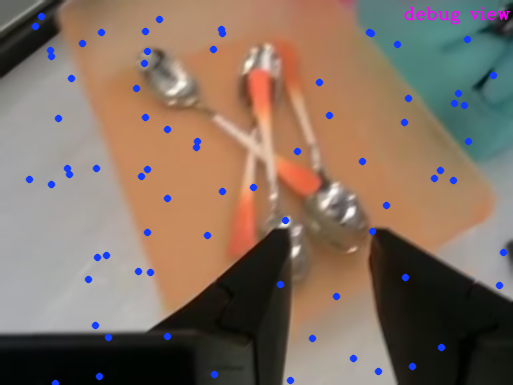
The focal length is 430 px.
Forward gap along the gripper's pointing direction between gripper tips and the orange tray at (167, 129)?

21.0 cm

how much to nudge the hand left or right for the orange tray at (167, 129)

left by 10.1 cm

